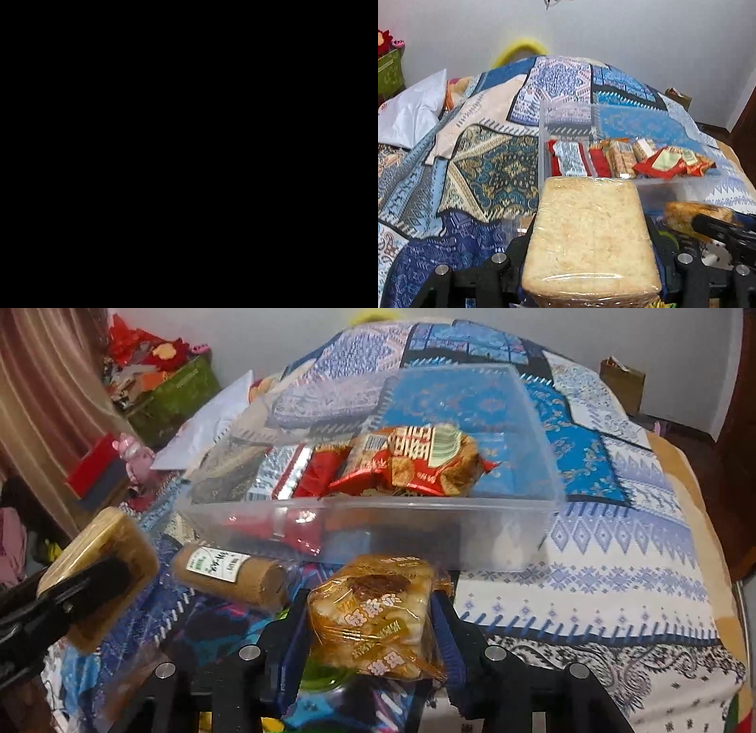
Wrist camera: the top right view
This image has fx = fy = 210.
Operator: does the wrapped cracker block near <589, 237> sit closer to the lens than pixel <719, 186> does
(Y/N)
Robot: Y
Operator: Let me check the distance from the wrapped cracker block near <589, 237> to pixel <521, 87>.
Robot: Roughly 43.2 centimetres
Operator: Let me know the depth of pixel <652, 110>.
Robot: Roughly 46.9 centimetres
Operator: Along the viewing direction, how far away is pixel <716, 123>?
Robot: Roughly 173.4 centimetres
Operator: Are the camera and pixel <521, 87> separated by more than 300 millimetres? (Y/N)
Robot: Y
